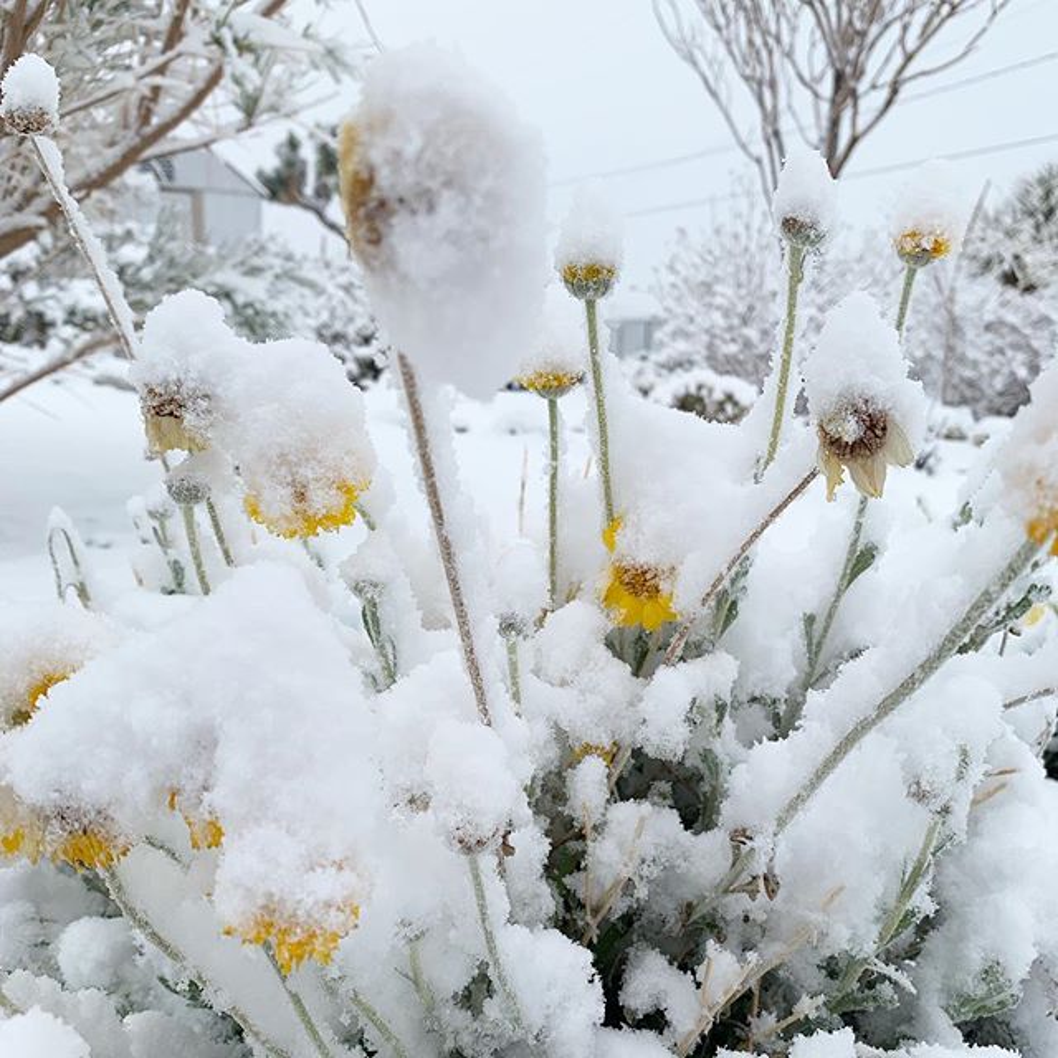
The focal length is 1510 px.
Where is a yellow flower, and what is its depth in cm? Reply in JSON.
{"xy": [298, 936], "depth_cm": 37.2}
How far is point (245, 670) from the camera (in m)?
0.404
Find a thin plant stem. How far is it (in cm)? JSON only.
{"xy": [443, 534], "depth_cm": 37.3}
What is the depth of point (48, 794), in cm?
39.7
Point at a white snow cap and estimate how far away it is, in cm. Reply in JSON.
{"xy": [447, 217], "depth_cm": 29.3}
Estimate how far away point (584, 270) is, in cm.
54.0
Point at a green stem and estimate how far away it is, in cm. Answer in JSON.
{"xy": [908, 683], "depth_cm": 42.1}
